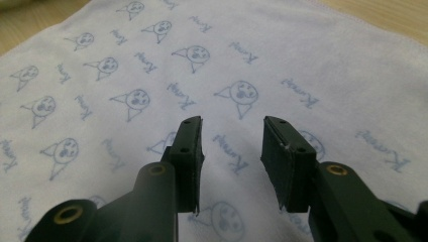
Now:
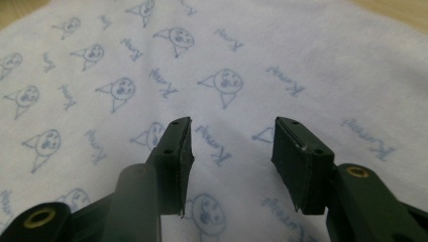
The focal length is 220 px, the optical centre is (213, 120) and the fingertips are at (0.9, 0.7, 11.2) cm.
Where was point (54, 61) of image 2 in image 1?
[68, 72]
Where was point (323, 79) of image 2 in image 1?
[336, 91]
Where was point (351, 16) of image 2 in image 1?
[362, 32]
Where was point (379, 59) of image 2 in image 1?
[390, 73]
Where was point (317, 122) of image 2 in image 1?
[331, 133]
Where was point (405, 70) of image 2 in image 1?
[417, 84]
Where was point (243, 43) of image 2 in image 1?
[258, 56]
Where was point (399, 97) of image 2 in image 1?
[411, 110]
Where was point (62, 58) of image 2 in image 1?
[76, 70]
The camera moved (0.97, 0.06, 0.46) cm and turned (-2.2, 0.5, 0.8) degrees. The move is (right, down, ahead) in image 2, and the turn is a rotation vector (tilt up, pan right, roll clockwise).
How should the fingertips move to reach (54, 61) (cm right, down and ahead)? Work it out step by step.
Same point in image 1: (68, 72)
Lens distortion: small
Corrected for the turn = (68, 72) rotated by (2.2, -0.5, -0.8) degrees = (63, 65)
Shift in x = 63 - 54 = 9 px, too small to triangulate
Depth by eye ~ 18.9 cm
Right of the camera ~ -13.9 cm
Down from the camera ~ -5.2 cm
Offset = (right, down, depth) - fingertips = (-13.9, -5.2, 18.9) - (0.9, 0.7, 11.2) = (-14.8, -5.9, 7.7) cm
Between the fingers? no
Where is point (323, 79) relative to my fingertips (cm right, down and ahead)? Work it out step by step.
Same point in image 1: (336, 91)
Lens distortion: small
Corrected for the turn = (336, 91) rotated by (2.2, -0.5, -0.8) degrees = (334, 81)
Shift in x = 334 - 323 = 11 px
Pixels from centre = 334 - 213 = 121 px
Depth = (focal length * move right - pixels from centre * move ahead) / shift = (220 * 0.97 - 121 * 0.46) / 11 = (213.4 - 55.66) / 11 = 157.74 / 11 = 14.3 cm
Right of the camera = (x - centre x) * depth / focal length = (323 - 213) * 14.3 / 220 = 7.2 cm
Down from the camera = (y - centre y) * depth / focal length = (79 - 120) * 14.3 / 220 = -2.7 cm
Offset = (right, down, depth) - fingertips = (7.2, -2.7, 14.3) - (0.9, 0.7, 11.2) = (6.3, -3.4, 3.1) cm
Between the fingers? no
